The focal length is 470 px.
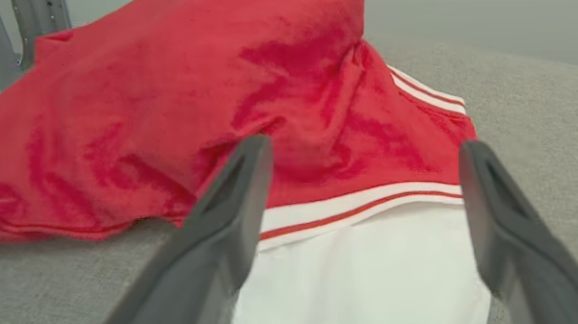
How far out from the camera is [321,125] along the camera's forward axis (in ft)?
0.847

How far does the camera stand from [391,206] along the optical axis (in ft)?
0.786

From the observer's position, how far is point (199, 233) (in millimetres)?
81

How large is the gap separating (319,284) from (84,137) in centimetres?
13.4

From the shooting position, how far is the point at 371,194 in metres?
0.248

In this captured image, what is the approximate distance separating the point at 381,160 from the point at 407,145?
0.71 inches

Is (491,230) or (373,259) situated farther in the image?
(373,259)

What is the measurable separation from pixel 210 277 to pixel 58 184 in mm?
186

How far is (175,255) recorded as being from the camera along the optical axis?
0.078 m

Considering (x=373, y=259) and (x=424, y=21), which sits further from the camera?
(x=424, y=21)

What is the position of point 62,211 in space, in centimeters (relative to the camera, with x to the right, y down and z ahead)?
(-10.4, 2.2, 23.2)

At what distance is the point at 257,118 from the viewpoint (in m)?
0.241

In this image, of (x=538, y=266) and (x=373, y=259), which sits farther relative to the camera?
(x=373, y=259)

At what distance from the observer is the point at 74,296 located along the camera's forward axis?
0.223m

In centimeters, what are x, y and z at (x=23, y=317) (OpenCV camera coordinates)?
(-11.1, 6.6, 21.6)

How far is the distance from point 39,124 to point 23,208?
45 mm

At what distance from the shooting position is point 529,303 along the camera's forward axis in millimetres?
67

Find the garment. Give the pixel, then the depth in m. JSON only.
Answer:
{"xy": [187, 86], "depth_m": 0.230}
